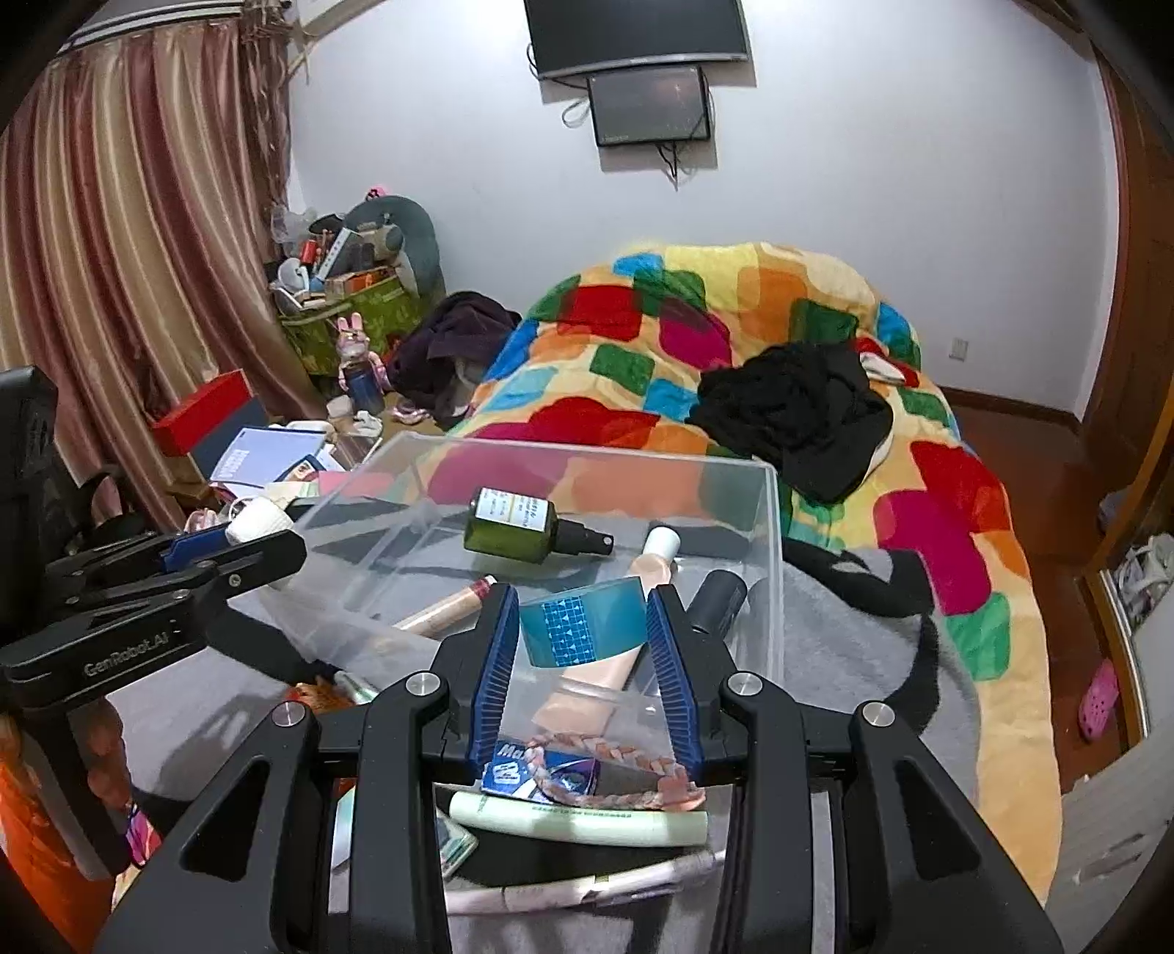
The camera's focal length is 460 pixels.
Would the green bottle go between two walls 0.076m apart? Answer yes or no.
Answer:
yes
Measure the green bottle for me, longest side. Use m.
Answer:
0.093m
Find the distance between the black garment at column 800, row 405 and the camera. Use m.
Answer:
0.595m
